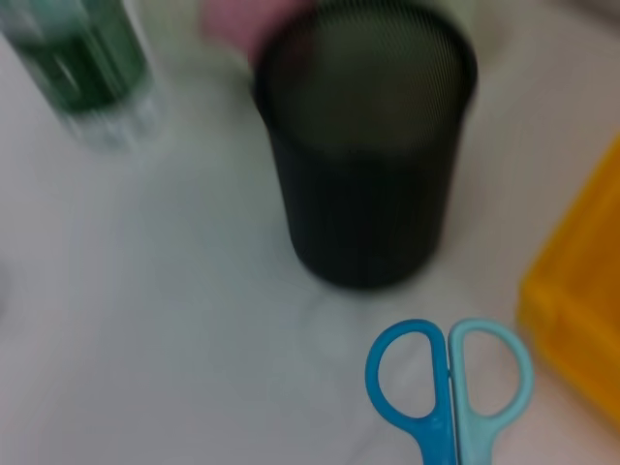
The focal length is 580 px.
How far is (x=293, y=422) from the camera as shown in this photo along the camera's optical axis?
267mm

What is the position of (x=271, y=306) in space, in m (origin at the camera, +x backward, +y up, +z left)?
(-0.295, -0.037, 0.023)

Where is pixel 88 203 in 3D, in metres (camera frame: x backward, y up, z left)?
(-0.332, 0.017, 0.128)

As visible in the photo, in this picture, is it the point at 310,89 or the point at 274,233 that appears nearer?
the point at 310,89

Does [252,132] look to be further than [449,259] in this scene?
Yes

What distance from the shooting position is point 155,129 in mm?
353

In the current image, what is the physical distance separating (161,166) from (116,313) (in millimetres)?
90

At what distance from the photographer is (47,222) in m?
0.328

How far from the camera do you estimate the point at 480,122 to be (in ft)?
1.115

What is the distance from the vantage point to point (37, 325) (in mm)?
299

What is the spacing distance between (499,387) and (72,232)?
0.235m

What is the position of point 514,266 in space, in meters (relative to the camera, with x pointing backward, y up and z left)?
(-0.296, -0.016, -0.100)

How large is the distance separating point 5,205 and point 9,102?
3.04 inches

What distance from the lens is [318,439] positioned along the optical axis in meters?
0.263

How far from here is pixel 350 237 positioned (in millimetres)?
255

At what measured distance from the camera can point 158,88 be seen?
1.188 feet

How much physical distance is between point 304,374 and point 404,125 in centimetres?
12.6

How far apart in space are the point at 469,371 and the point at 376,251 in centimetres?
7.2

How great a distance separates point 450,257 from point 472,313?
3.1cm

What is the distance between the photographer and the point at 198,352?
0.286 metres

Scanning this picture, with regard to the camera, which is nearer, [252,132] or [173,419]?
[173,419]

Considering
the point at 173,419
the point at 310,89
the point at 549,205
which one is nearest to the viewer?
the point at 310,89

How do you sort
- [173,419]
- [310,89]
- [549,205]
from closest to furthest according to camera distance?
[310,89]
[173,419]
[549,205]
